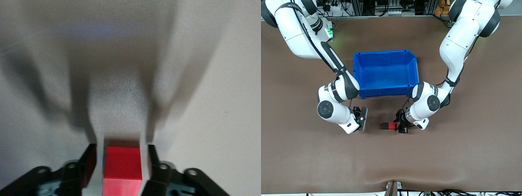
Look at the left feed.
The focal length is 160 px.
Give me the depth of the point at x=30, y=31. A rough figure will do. 0.09 m
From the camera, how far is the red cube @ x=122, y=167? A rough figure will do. 0.13 m
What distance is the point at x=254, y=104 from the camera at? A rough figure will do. 0.13 m
